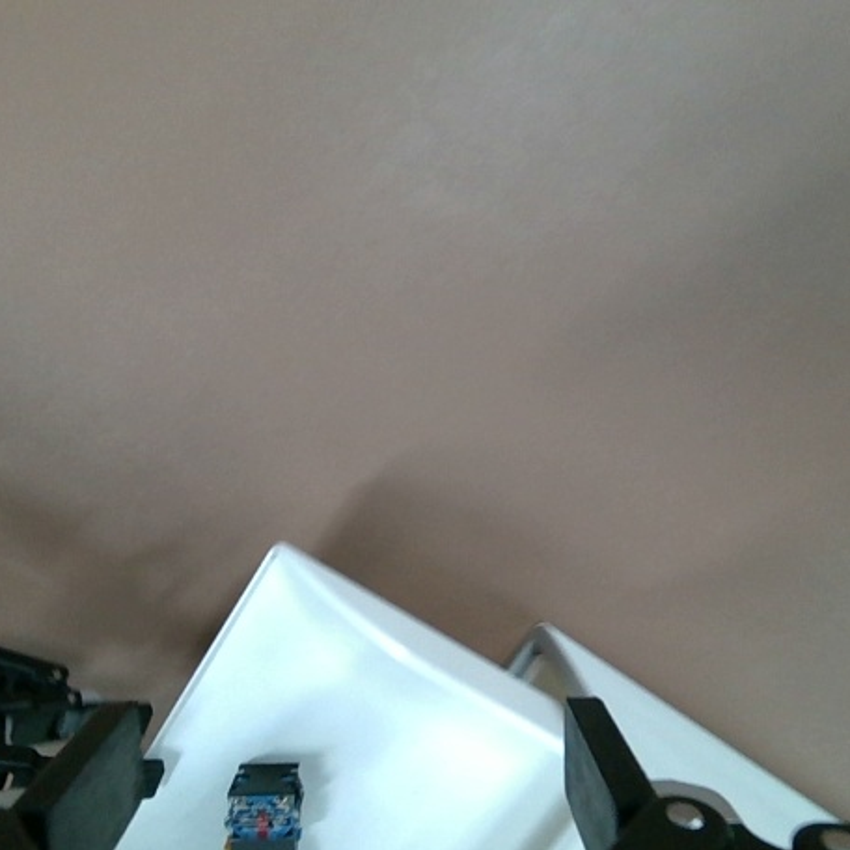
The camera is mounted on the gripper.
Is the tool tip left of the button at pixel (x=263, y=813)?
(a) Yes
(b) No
(b) No
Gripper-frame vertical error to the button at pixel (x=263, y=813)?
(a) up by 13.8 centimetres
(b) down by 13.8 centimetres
(b) down by 13.8 centimetres
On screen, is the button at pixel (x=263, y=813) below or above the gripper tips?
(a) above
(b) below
(b) below
